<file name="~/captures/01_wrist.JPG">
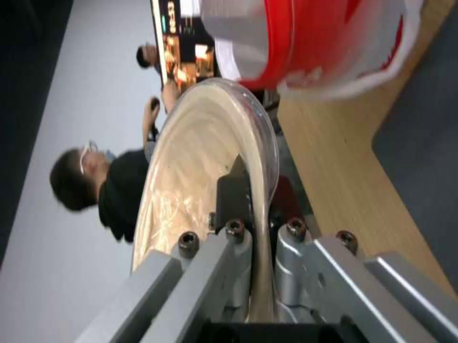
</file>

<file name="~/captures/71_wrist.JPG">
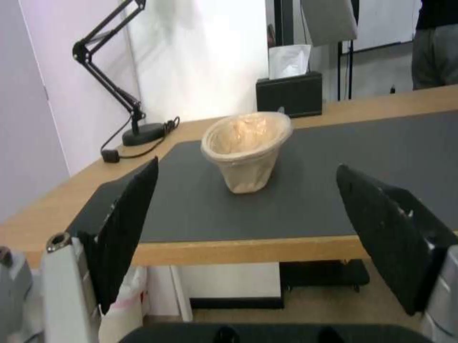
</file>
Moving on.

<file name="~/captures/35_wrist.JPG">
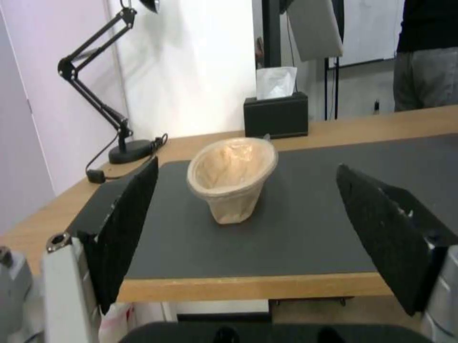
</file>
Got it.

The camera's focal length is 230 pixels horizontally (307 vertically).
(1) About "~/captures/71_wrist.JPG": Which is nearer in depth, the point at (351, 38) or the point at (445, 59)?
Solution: The point at (445, 59).
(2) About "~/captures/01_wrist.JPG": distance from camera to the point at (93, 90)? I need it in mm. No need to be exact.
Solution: 3498 millimetres.
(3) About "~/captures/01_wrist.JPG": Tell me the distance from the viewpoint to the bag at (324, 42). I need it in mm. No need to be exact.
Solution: 232 millimetres.
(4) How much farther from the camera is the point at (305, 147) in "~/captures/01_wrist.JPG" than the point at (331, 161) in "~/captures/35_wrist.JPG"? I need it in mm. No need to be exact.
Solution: 170 millimetres.
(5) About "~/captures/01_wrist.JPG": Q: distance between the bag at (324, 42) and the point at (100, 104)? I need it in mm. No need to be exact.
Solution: 3818 millimetres.
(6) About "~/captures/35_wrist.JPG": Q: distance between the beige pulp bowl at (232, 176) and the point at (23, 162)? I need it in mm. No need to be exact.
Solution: 919 millimetres.
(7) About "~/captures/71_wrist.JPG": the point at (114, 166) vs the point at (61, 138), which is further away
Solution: The point at (61, 138).
